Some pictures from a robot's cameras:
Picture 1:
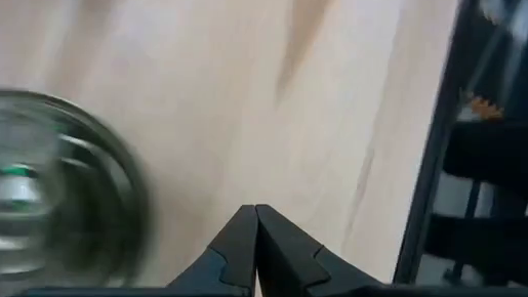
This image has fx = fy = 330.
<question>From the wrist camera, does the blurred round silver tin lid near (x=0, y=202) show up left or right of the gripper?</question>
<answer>The blurred round silver tin lid near (x=0, y=202) is positioned to the gripper's left.</answer>
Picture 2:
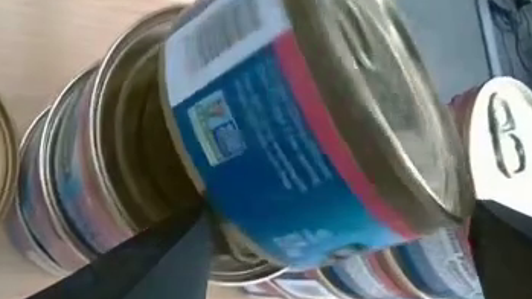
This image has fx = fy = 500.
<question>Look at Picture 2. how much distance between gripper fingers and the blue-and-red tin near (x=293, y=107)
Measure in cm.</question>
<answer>Straight-line range from the fingertips to the blue-and-red tin near (x=293, y=107): 3.5 centimeters.</answer>
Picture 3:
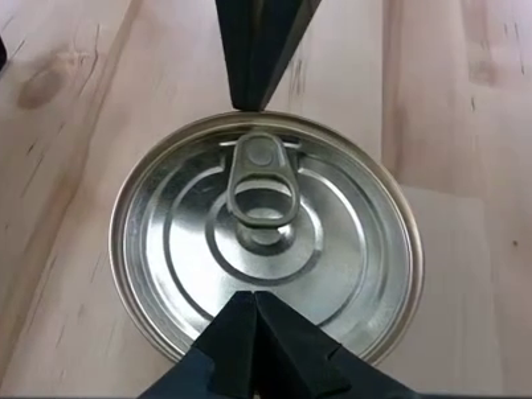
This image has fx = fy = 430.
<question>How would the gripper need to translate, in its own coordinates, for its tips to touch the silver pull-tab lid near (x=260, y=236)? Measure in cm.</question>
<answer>The end effector reaches the silver pull-tab lid near (x=260, y=236) with its fingertips after moving 0.2 centimeters to the right, 1.6 centimeters up and 1.5 centimeters forward.</answer>
